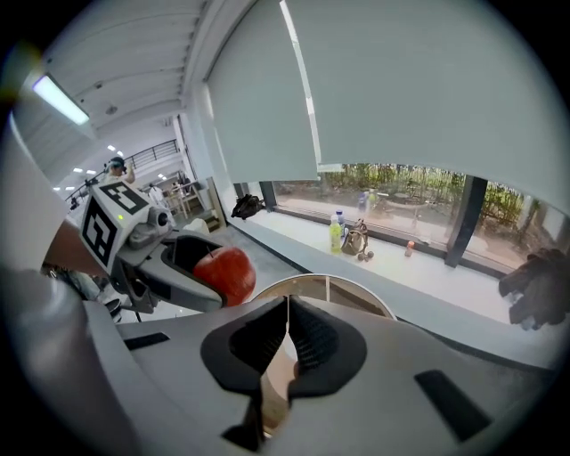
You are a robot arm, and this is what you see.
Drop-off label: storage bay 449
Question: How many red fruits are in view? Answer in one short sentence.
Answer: There is one red fruit in view.

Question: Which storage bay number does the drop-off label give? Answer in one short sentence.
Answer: The label gives storage bay 449.

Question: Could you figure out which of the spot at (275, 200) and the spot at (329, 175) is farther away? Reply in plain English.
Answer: The spot at (275, 200) is further.

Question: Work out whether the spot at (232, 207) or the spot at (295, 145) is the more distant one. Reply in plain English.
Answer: That's the spot at (232, 207).

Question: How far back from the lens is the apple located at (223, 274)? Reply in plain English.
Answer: It's 0.13 m away.

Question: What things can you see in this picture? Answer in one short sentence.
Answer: I can see a red apple, gripper jaws, a round container, bottles on a windowsill, pale blinds and black-and-white square markers.

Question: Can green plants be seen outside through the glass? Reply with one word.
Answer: Yes

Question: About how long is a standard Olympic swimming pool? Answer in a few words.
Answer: About 50 metres

